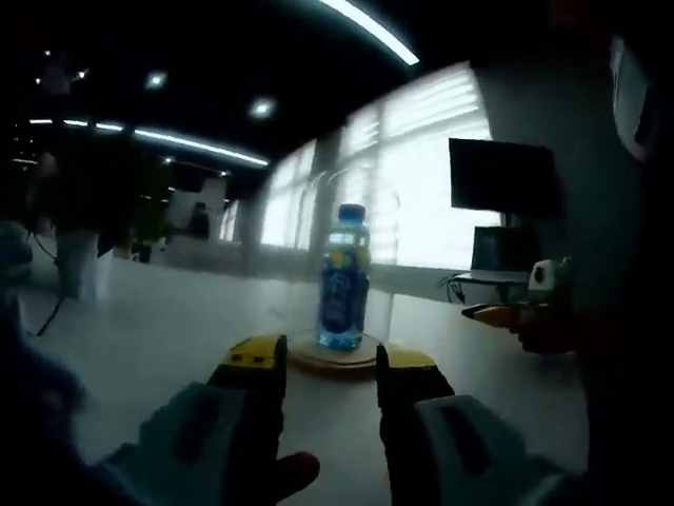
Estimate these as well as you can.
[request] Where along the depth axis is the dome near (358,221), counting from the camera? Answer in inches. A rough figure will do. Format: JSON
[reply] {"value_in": 13}
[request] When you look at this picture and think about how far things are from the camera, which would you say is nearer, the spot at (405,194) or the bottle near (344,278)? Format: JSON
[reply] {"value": "bottle near (344,278)"}
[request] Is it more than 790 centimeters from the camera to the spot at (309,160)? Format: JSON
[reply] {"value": false}
